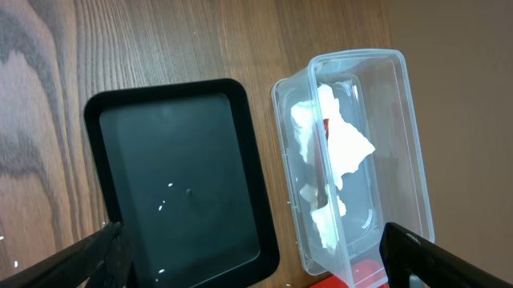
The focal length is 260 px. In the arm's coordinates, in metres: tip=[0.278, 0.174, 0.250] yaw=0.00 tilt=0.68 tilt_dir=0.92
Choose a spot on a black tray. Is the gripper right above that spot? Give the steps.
Black tray: pixel (171, 134)
Going straight down, the gripper lands at: (163, 183)
Error right in the picture ~ 0.008 m
Error up in the picture ~ 0.063 m
Picture right, in the arm's axes = (cos(yaw), sin(yaw)) = (cos(0.00), sin(0.00)) = (1.000, 0.000)
Picture up, in the arm's axes = (-sin(yaw), cos(yaw)) = (0.000, 1.000)
Move = error right * picture right + error up * picture up = 0.008 * (1.000, 0.000) + 0.063 * (0.000, 1.000) = (0.008, 0.063) m
Target = tip + move = (0.278, 0.174) + (0.008, 0.063) = (0.286, 0.237) m
Distance to move = sqrt(0.008**2 + 0.063**2) = 0.064 m
Lined up (within 0.02 m)? 0.064 >= 0.02, so no
